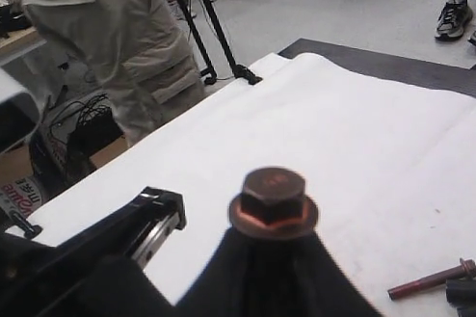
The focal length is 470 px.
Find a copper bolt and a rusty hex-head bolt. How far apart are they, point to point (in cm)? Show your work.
Copper bolt: pixel (467, 269), depth ~ 38.5 cm
Rusty hex-head bolt: pixel (273, 207), depth ~ 9.9 cm
Gap in the image plane ~ 18.5 cm
Depth gap = 38.5 - 9.9 = 28.6 cm
Distance = sqrt(gap in the image plane**2 + depth gap**2) = sqrt(18.5**2 + 28.6**2) = 34.1 cm
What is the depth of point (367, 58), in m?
0.752
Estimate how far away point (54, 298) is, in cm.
16.5
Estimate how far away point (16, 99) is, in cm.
15.7
